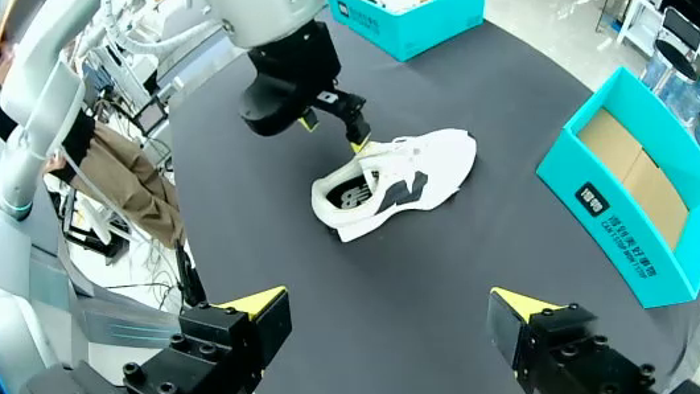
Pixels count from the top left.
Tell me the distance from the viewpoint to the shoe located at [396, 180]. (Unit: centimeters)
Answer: 40.6 cm
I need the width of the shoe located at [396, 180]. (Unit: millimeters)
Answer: 115 mm
